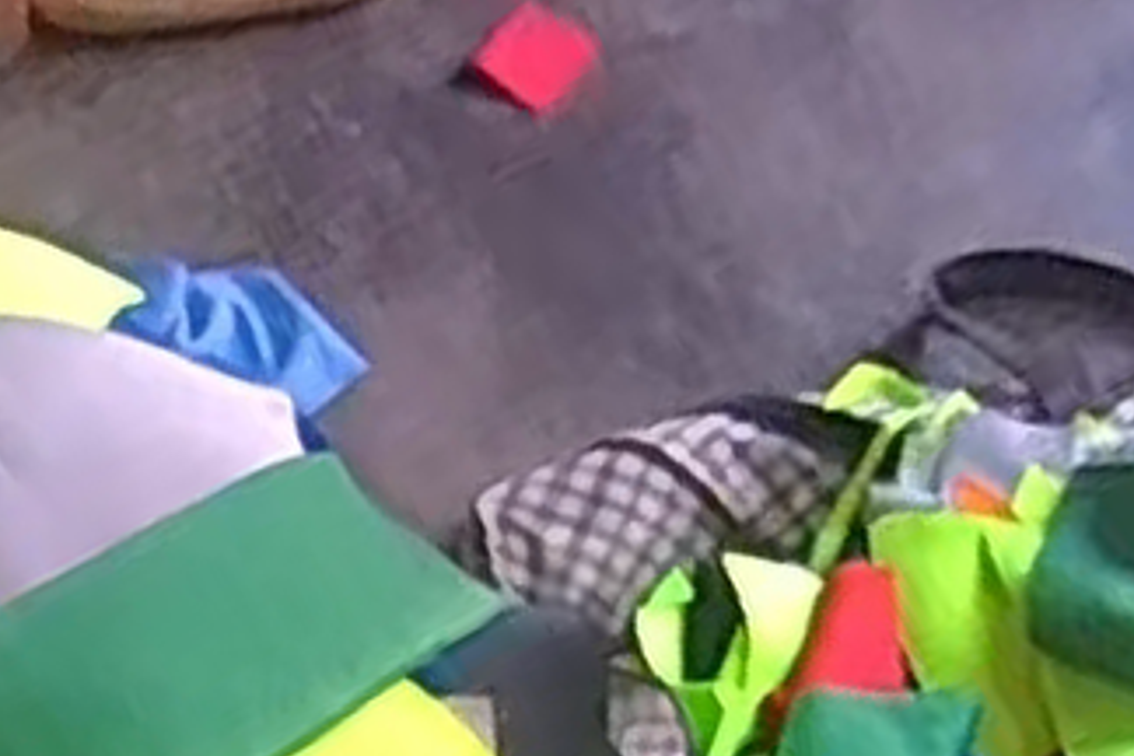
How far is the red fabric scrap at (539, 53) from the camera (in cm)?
122.6
